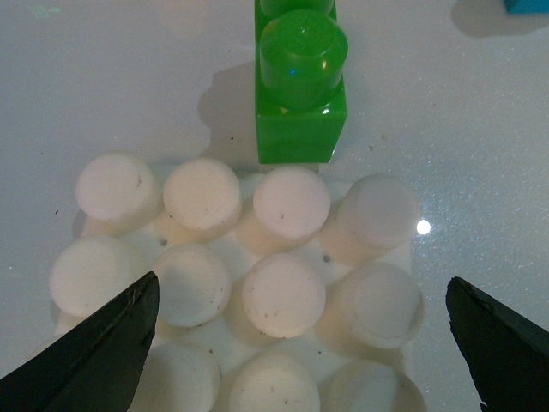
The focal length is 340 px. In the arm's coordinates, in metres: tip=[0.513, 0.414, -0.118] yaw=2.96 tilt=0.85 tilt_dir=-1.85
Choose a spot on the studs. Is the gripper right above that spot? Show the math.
Studs: at (283, 293)
Spot straight below the gripper: (294, 290)
Gap right in the image ≈ -0.004 m
Gap up in the image ≈ -0.001 m
Image right, in the arm's axes = (cos(yaw), sin(yaw)) = (cos(2.96), sin(2.96)) = (-0.984, 0.181)
Image up, in the arm's axes = (-sin(yaw), cos(yaw)) = (-0.181, -0.984)
Move = gap right × image right + gap up × image up = -0.004 × (-0.984, 0.181) + (-0.001) × (-0.181, -0.984) = (0.004, 0.000) m
Goal = tip + move = (0.513, 0.414) + (0.004, 0.000) = (0.517, 0.414) m
Length of the move = √(0.004² + 0.000²) = 0.004 m
Lined up (within 0.02 m)? 0.004 < 0.02, so yes
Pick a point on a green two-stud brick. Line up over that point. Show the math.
Green two-stud brick: at (299, 86)
Spot straight below the gripper: (294, 290)
Gap right in the image ≈ -0.002 m
Gap up in the image ≈ 0.062 m
Image right, in the arm's axes = (cos(yaw), sin(yaw)) = (cos(2.96), sin(2.96)) = (-0.984, 0.181)
Image up, in the arm's axes = (-sin(yaw), cos(yaw)) = (-0.181, -0.984)
Move = gap right × image right + gap up × image up = -0.002 × (-0.984, 0.181) + 0.062 × (-0.181, -0.984) = (-0.009, -0.061) m
Goal = tip + move = (0.513, 0.414) + (-0.009, -0.061) = (0.504, 0.353) m
Length of the move = √((-0.009)² + (-0.061)²) = 0.062 m
Lined up before the move (within 0.02 m)? 0.062 ≥ 0.02, so no
